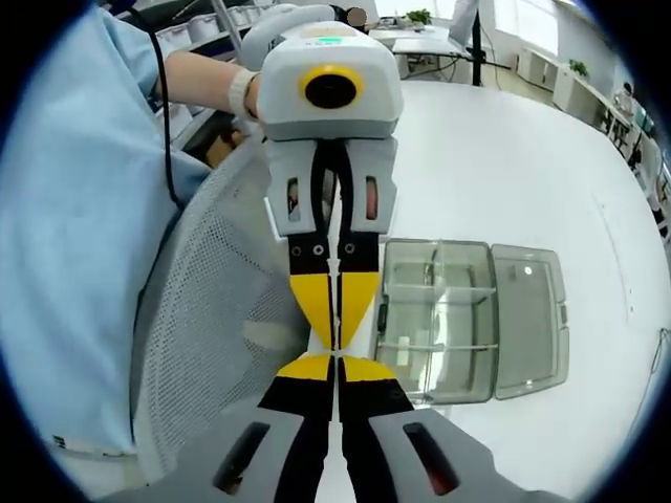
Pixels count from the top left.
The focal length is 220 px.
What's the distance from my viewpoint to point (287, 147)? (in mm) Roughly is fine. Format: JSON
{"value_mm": 120}
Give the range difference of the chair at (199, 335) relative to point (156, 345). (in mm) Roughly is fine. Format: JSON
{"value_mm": 45}
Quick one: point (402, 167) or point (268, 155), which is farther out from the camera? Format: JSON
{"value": "point (402, 167)"}
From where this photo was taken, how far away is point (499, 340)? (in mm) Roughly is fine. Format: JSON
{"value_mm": 153}
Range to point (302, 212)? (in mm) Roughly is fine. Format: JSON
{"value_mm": 119}
